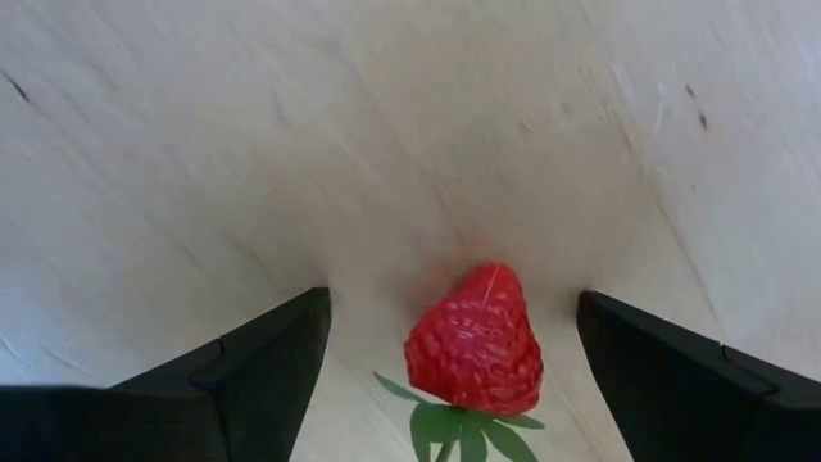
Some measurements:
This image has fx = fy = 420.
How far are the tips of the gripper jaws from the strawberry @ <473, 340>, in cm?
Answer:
approx. 1.9 cm
